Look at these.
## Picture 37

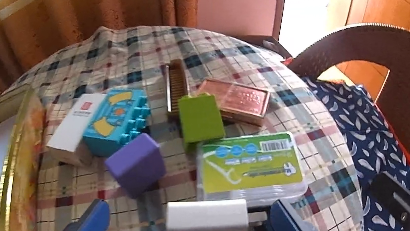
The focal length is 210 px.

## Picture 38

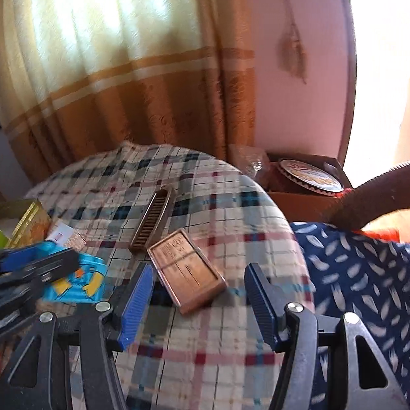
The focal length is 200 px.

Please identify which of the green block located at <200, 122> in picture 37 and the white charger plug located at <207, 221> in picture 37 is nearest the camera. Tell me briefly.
That's the white charger plug.
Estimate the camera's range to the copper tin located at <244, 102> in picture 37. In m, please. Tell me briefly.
Approximately 0.186 m.
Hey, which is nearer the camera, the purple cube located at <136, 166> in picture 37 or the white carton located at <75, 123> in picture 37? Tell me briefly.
The purple cube.
